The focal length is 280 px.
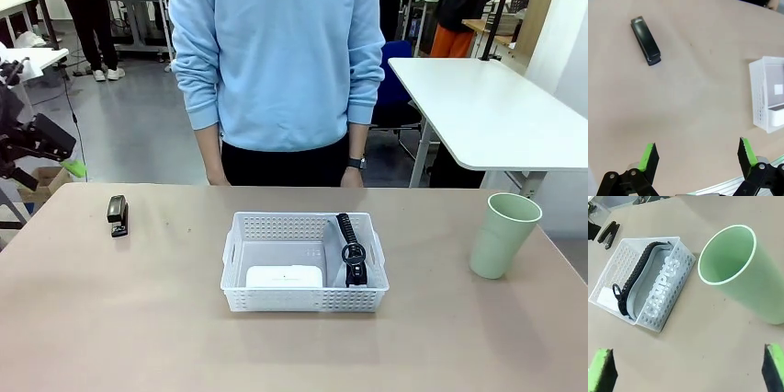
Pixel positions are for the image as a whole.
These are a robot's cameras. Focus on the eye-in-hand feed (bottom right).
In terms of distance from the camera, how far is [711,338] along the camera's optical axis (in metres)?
0.506

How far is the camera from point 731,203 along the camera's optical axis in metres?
0.642

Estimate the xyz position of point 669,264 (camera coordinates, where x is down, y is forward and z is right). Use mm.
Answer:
(-62, 588, -34)

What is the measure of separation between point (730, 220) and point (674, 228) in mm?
200

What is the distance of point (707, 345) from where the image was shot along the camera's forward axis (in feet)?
1.656

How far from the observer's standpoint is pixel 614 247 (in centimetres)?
100.3

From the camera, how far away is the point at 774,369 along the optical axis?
5.25 inches

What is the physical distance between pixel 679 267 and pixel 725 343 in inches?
8.11

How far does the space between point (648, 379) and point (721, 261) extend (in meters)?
0.310

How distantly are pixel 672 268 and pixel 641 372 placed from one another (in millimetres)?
231

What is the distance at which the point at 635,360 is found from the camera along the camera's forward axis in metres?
0.622

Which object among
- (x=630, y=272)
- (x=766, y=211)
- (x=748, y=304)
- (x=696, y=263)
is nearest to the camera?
(x=748, y=304)

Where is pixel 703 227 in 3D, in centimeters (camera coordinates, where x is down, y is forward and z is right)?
(-16.1, 67.5, 4.4)

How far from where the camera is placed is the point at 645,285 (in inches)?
23.60

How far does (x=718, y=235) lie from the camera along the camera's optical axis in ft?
1.205

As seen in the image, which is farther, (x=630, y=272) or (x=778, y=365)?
(x=630, y=272)

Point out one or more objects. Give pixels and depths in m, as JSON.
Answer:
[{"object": "cup", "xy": [748, 273], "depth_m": 0.312}]

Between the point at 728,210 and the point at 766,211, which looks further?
the point at 728,210
